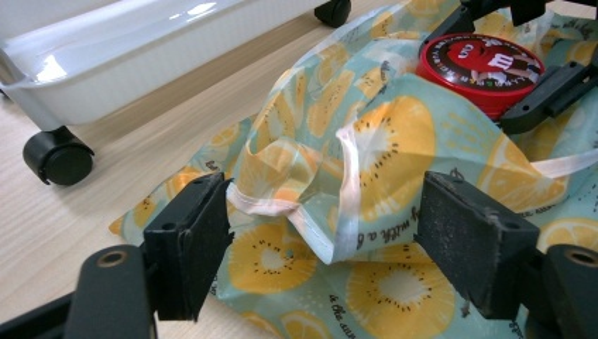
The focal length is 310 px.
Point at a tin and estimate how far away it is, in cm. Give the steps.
Pixel: (478, 64)
Opposite edges: (434, 39), (527, 95)
Apparent size = √((527 − 434)² + (95 − 39)²) = 109 px
True size ≈ 6.1 cm
Depth = focal length × true size ÷ apparent size = 310 × 6.1 ÷ 109 = 17.3 cm
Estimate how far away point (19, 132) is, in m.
0.26
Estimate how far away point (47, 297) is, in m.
0.17
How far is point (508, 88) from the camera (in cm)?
15.4
